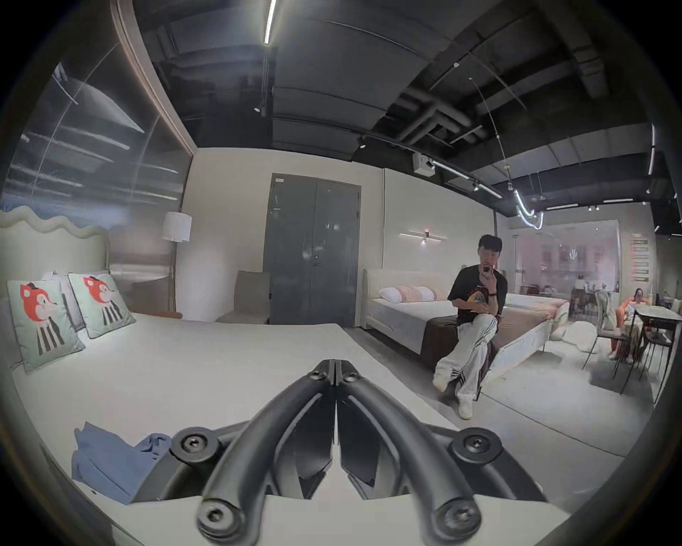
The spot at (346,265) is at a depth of 3.11 metres.
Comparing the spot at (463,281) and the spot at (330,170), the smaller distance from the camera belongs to the spot at (463,281).
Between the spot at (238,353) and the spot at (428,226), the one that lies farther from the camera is the spot at (428,226).
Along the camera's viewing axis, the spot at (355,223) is 3.13 metres out.
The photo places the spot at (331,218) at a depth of 3.02 metres.
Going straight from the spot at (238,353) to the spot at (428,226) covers 3.72 metres.
